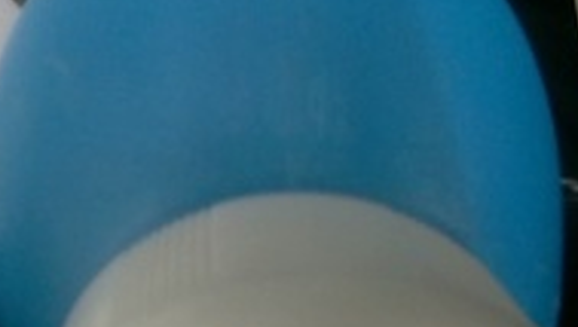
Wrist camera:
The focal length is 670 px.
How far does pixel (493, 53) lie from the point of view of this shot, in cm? 8.9 centimeters.
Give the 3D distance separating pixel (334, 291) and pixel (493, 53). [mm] Just about 44 millimeters.
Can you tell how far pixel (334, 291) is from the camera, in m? It's about 0.061 meters away.
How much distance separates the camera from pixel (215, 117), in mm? Somewhere near 78 millimeters.
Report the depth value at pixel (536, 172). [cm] Depth: 9.1 centimeters.
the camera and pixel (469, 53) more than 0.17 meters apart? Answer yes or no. no
